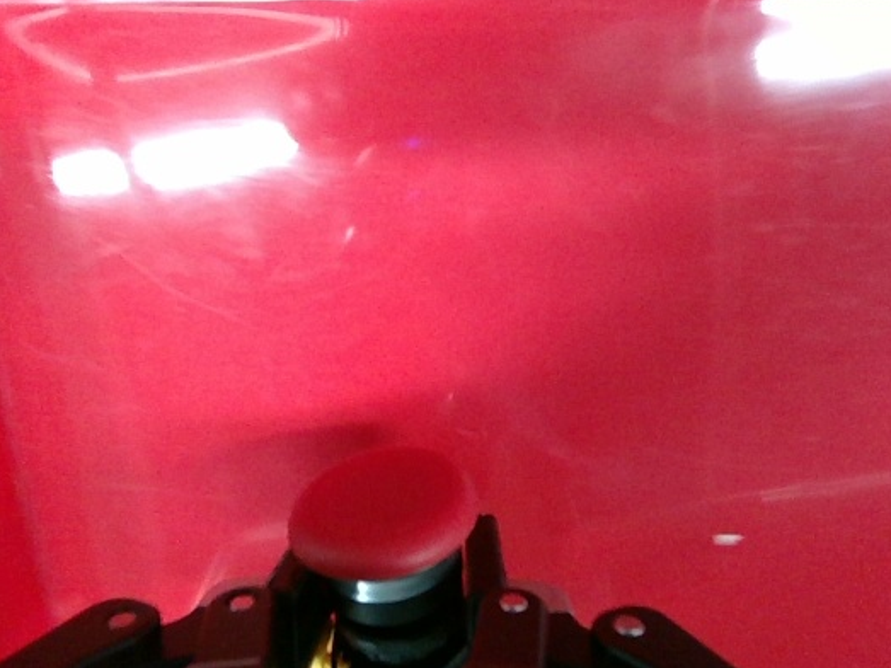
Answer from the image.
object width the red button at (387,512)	3.7 cm.
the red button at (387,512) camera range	13.0 cm.
